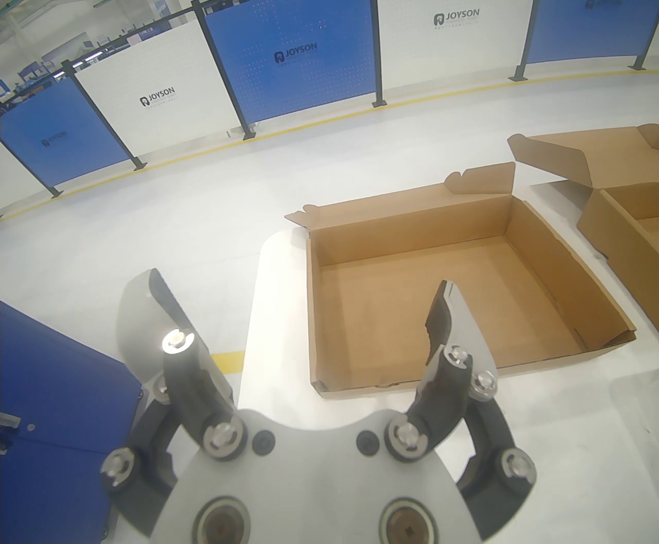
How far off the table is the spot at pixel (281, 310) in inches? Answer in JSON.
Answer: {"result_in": 0.0}
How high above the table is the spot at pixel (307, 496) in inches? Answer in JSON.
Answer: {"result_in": 9.8}
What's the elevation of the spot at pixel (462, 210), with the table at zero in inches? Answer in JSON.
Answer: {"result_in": 2.2}
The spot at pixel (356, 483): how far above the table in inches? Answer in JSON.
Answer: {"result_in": 9.7}
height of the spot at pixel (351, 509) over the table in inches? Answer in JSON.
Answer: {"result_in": 9.7}
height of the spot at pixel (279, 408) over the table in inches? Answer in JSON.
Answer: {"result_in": 0.0}
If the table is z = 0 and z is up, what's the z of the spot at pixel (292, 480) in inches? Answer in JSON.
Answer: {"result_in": 9.8}
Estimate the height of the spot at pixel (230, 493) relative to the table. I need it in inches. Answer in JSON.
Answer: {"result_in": 9.9}
